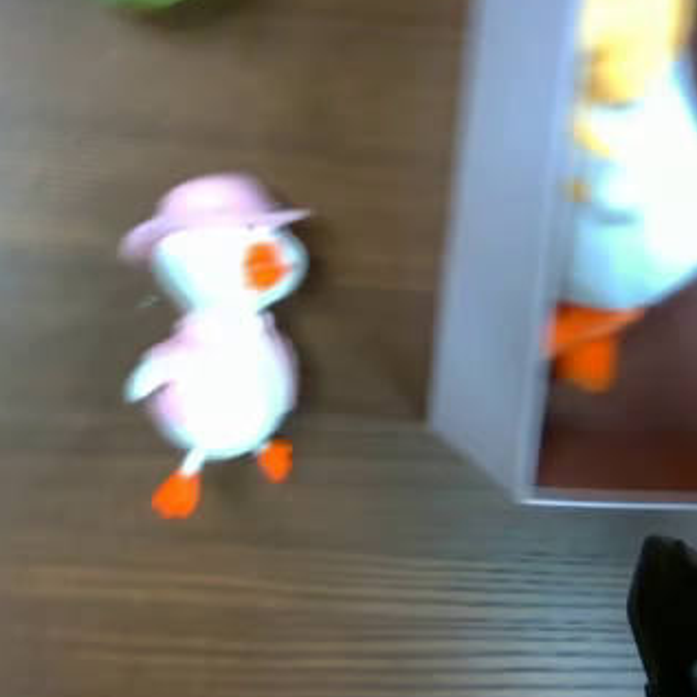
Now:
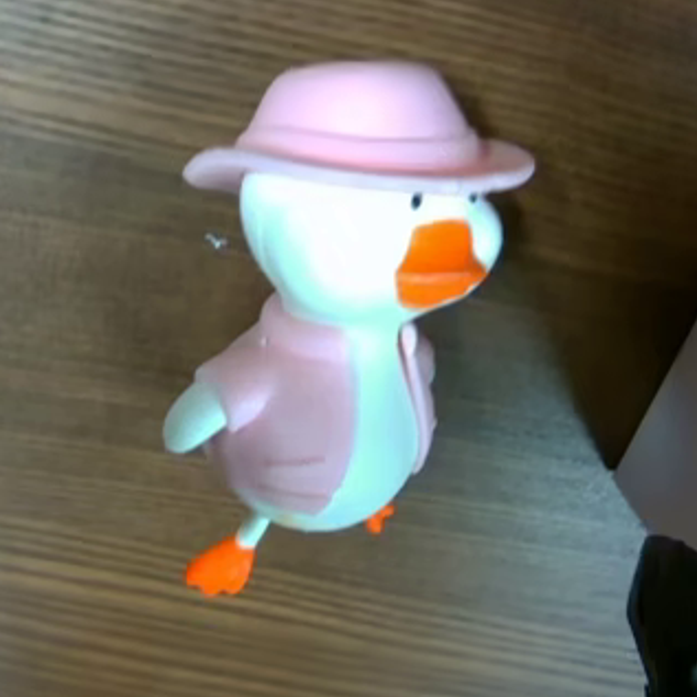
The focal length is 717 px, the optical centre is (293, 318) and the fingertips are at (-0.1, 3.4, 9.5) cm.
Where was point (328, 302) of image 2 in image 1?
[206, 295]
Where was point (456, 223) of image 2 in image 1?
[269, 243]
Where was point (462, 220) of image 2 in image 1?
[272, 242]
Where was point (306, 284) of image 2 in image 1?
[194, 290]
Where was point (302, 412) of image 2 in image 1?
[207, 367]
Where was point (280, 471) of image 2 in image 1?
[201, 404]
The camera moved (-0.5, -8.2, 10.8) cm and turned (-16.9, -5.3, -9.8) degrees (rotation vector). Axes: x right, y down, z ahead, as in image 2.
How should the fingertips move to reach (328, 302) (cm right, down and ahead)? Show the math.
Match in image 1: (206, 295)
Lens distortion: small
Corrected for the turn = (206, 295) rotated by (16.9, 5.3, 9.8) degrees = (294, 67)
Parallax in y = 67 - 302 = -235 px
Pixels from centre = 67 - 318 = -251 px
Depth = (focal length * move down - pixels from centre * move ahead) / parallax = (717 * (-8.2) - (-251) * 10.8) / (-235) = (-5879.4 - (-2710.8)) / (-235) = -3168.6 / (-235) = 13.5 cm
Right of the camera = (x - centre x) * depth / focal length = (328 - 293) * 13.5 / 717 = 0.7 cm
Down from the camera = (y - centre y) * depth / focal length = (302 - 318) * 13.5 / 717 = -0.3 cm
From the fingertips = (right, down, depth) - fingertips = (0.7, -0.3, 13.5) - (-0.1, 3.4, 9.5) = (0.8, -3.7, 4.0) cm
Between the fingers? no
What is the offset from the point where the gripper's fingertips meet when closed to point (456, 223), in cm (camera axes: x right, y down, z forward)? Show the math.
Match in image 1: (269, 243)
Lens distortion: small
Corrected for the turn = (269, 243) rotated by (16.9, 5.3, 9.8) degrees = (370, 19)
Parallax in y = 19 - 223 = -204 px
Pixels from centre = 19 - 318 = -299 px
Depth = (focal length * move down - pixels from centre * move ahead) / parallax = (717 * (-8.2) - (-299) * 10.8) / (-204) = (-5879.4 - (-3229.2)) / (-204) = -2650.2 / (-204) = 13.0 cm
Right of the camera = (x - centre x) * depth / focal length = (456 - 293) * 13.0 / 717 = 3.0 cm
Down from the camera = (y - centre y) * depth / focal length = (223 - 318) * 13.0 / 717 = -1.7 cm
From the fingertips = (right, down, depth) - fingertips = (3.0, -1.7, 13.0) - (-0.1, 3.4, 9.5) = (3.1, -5.1, 3.5) cm
Between the fingers? no
